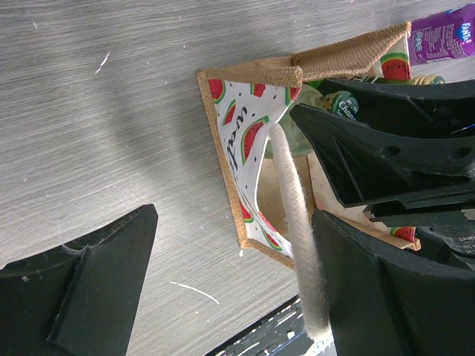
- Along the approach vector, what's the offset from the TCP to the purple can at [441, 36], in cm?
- I'd say 30.7 cm.
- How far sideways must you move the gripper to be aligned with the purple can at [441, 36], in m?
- 0.271 m right to line up with the purple can at [441, 36].
